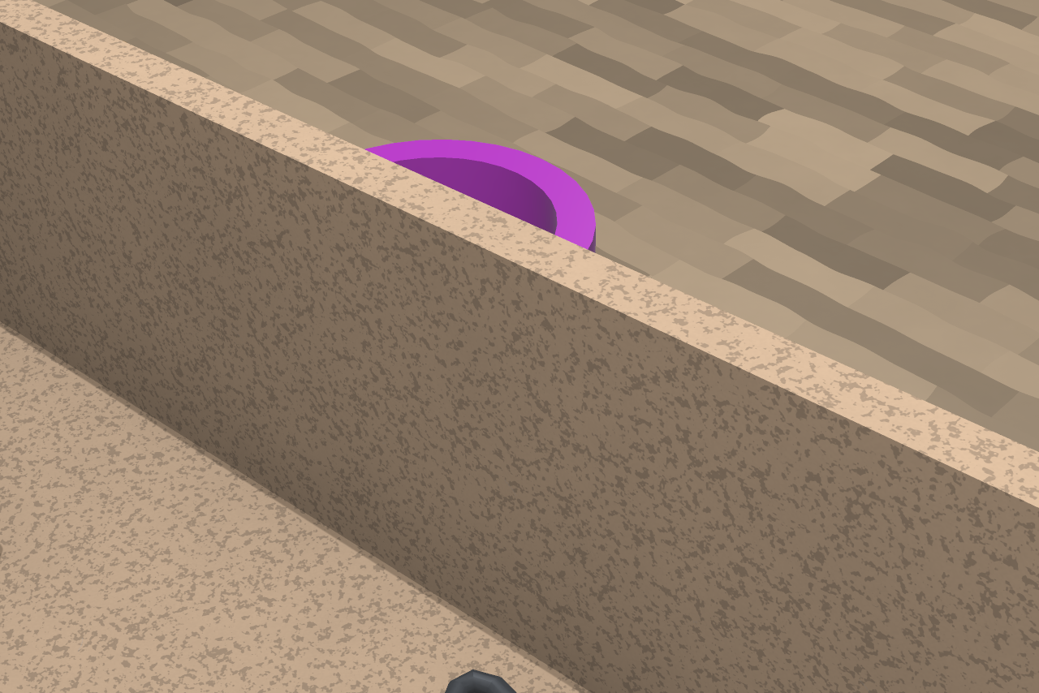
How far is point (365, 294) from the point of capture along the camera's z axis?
39.4 cm

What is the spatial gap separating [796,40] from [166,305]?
1667 millimetres

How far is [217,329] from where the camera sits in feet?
1.471

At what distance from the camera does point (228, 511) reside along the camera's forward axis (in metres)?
0.464

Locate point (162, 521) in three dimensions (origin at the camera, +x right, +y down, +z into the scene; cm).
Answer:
(-9.8, 4.8, 46.2)

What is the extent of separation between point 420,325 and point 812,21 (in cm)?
177.5

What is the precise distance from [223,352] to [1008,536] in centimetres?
23.0

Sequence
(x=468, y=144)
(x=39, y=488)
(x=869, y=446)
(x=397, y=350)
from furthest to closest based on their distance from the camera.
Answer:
(x=468, y=144)
(x=39, y=488)
(x=397, y=350)
(x=869, y=446)

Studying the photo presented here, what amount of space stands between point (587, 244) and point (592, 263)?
13.8cm

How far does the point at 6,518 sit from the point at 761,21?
68.08 inches

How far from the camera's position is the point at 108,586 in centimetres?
44.2

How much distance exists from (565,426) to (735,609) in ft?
0.175

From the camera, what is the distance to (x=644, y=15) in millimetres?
2092

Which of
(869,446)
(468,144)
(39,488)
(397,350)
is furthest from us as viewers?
(468,144)

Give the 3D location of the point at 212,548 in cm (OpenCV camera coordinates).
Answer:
(-8.3, 5.5, 45.2)

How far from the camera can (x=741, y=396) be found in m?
0.325

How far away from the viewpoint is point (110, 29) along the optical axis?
2.084m

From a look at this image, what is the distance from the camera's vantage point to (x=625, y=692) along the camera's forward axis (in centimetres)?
40.0

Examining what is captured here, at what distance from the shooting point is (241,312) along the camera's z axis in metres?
0.435

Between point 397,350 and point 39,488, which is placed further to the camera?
point 39,488

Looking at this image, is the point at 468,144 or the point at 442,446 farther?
the point at 468,144

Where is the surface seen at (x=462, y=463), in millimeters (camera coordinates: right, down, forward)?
(-14, 28, 400)

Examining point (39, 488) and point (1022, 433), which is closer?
point (39, 488)
